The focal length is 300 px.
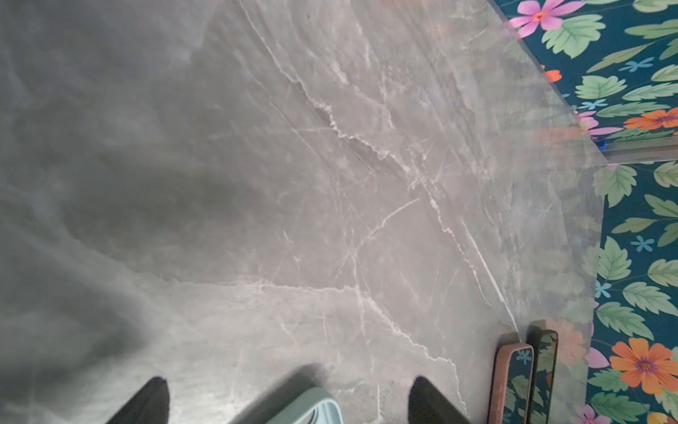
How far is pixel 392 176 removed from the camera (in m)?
0.195

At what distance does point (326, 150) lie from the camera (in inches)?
6.13

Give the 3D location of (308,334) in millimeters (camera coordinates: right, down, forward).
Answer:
(-16, 59, 151)

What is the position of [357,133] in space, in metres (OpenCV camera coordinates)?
(0.009, -0.041, 0.172)

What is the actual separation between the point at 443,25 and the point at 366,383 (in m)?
0.234

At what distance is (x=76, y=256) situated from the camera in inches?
3.24

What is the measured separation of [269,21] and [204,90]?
4.4 centimetres

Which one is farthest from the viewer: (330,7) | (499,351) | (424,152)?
(499,351)

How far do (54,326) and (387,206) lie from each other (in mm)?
166

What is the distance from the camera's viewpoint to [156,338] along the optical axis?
0.100m

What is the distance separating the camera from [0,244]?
7.0 centimetres

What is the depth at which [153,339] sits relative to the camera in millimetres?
99

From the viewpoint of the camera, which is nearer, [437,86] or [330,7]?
[330,7]

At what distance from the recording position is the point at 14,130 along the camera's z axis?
0.072 metres

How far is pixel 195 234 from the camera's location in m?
0.109

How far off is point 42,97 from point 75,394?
0.286 ft

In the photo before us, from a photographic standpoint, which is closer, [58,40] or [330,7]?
[58,40]

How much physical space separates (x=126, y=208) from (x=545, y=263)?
466 mm

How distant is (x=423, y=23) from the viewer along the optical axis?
0.703 feet

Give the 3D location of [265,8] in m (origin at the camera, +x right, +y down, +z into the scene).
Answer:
(-0.033, -0.082, 0.129)

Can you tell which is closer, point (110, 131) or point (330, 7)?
point (110, 131)

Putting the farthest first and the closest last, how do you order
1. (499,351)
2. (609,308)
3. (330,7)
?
1. (609,308)
2. (499,351)
3. (330,7)

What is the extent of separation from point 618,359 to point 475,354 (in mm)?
559
